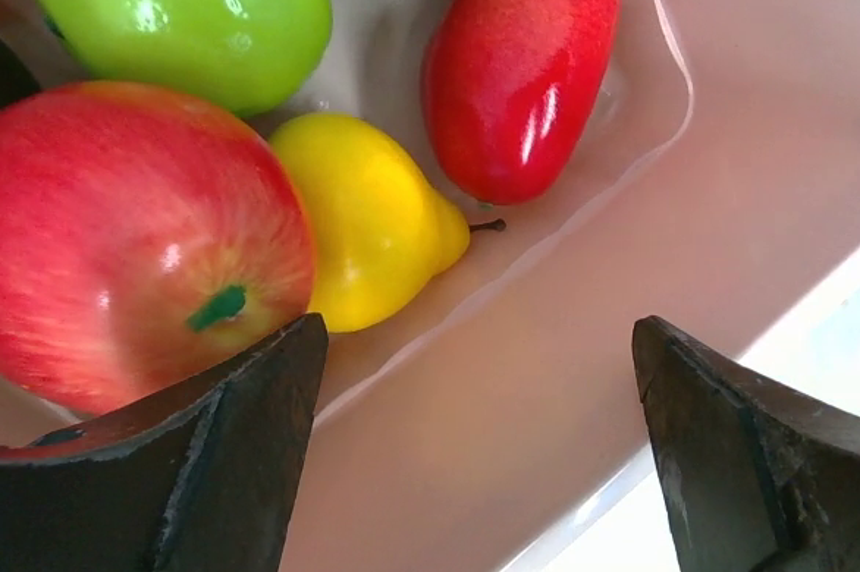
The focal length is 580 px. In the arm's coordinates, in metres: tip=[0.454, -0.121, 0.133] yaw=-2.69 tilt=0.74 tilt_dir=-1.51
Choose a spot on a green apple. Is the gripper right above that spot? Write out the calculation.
Green apple: pixel (203, 0)
Where the gripper would land: (427, 281)
Offset right in the picture ≈ -0.060 m
Offset up in the picture ≈ 0.080 m
Picture right, in the arm's axes = (cos(yaw), sin(yaw)) = (cos(-2.69), sin(-2.69)) = (-0.900, -0.436)
Picture up, in the arm's axes = (-sin(yaw), cos(yaw)) = (0.436, -0.900)
Move = offset right · picture right + offset up · picture up = -0.060 · (-0.900, -0.436) + 0.080 · (0.436, -0.900) = (0.089, -0.046) m
Goal = tip + move = (0.454, -0.121) + (0.089, -0.046) = (0.543, -0.167) m
Distance to move = √(0.089² + (-0.046)²) = 0.100 m
Lined up (within 0.02 m)? 0.100 ≥ 0.02, so no
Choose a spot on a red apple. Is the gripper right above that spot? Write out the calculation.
Red apple: pixel (154, 235)
Where the gripper would land: (427, 281)
Offset right in the picture ≈ -0.070 m
Offset up in the picture ≈ 0.032 m
Picture right, in the arm's axes = (cos(yaw), sin(yaw)) = (cos(-2.69), sin(-2.69)) = (-0.900, -0.436)
Picture up, in the arm's axes = (-sin(yaw), cos(yaw)) = (0.436, -0.900)
Move = offset right · picture right + offset up · picture up = -0.070 · (-0.900, -0.436) + 0.032 · (0.436, -0.900) = (0.077, 0.002) m
Goal = tip + move = (0.454, -0.121) + (0.077, 0.002) = (0.531, -0.119) m
Distance to move = √(0.077² + 0.002²) = 0.077 m
Lined up (within 0.02 m)? 0.077 ≥ 0.02, so no
